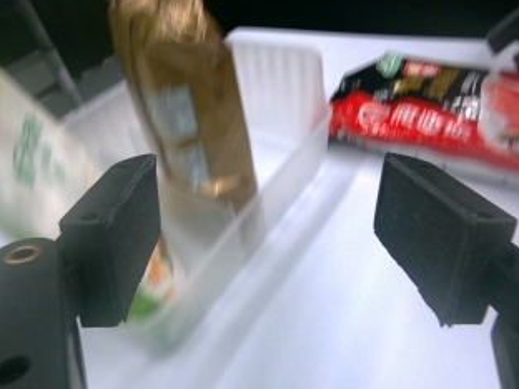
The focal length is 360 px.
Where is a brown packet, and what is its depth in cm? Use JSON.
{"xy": [172, 52], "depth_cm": 16.6}
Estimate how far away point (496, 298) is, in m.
0.073
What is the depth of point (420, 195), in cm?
8.7
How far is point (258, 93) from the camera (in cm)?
33.3
